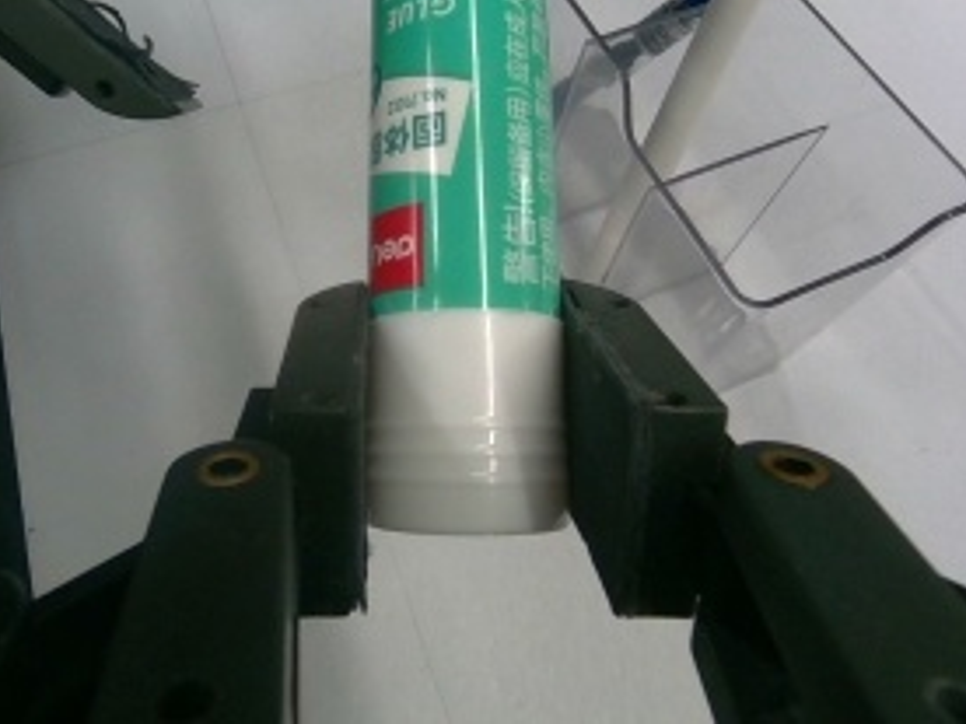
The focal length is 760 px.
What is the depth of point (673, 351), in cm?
8.5
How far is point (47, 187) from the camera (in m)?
0.301
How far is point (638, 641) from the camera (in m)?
0.226
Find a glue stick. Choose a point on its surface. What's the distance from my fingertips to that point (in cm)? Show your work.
Where the fingertips would meet: at (454, 347), depth ≈ 11.2 cm
Glue stick: at (463, 250), depth ≈ 9.3 cm
Forward = object depth - fingertip depth = 9.3 - 11.2 = -1.9 cm
Right of the fingertips ≈ 0.0 cm
Down from the fingertips ≈ -1.3 cm
Total distance = √(forward² + right² + down²) = √((-1.9)² + 0.0² + (-1.3)²) = 2.3 cm
